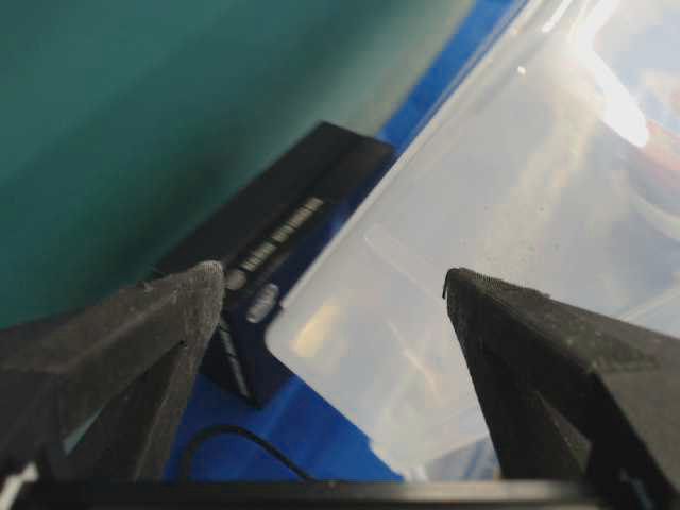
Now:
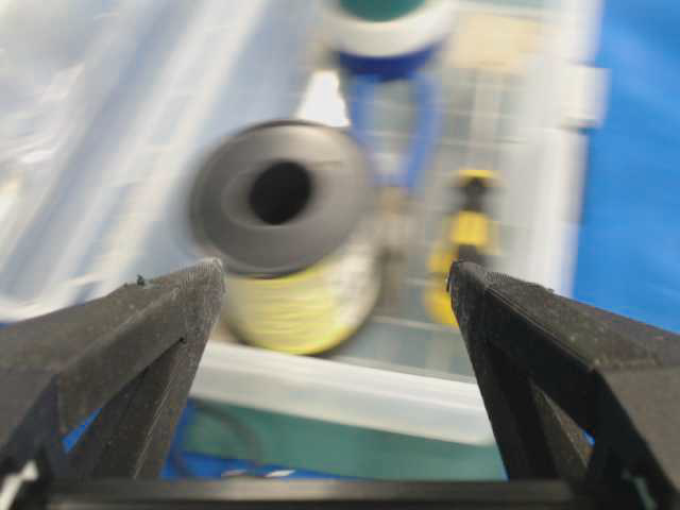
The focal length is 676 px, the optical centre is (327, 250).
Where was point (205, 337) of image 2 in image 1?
on the gripper
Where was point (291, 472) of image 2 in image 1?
out of view
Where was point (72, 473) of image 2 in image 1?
on the gripper
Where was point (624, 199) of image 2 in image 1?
out of view
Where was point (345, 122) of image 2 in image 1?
hidden
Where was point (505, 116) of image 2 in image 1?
out of view
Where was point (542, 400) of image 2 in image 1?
on the gripper
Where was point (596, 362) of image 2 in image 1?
on the gripper
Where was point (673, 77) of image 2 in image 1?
out of view
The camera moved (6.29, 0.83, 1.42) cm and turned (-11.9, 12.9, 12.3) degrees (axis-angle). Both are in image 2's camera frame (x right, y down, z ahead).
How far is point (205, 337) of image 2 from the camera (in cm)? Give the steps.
In image 1: it moves with the camera, so can't triangulate
Depth by eye ≈ 15.6 cm
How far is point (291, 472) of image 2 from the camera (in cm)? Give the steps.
In image 1: out of view, so can't triangulate
Depth by eye ≈ 30.4 cm
